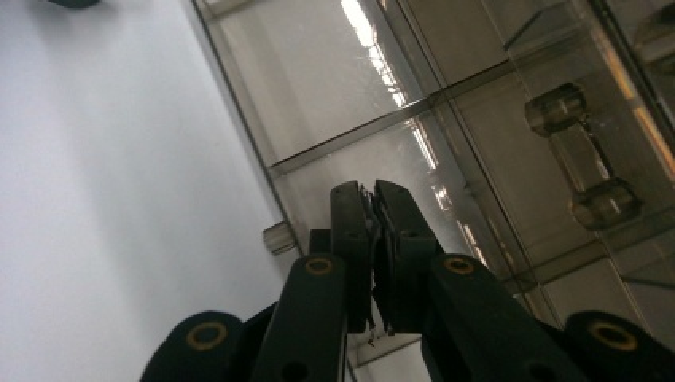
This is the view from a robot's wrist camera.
Roughly how far is the box at (444,102) from the surface at (156,26) in the actual scene?
12.4 centimeters
Tell me the distance between the surface at (530,161) and the surface at (34,328).
20.3 centimeters
In this picture, how far from the camera is the surface at (156,26)?
14.4 centimeters
What's the distance to the box at (444,102) from the camera position?
13.7 centimeters
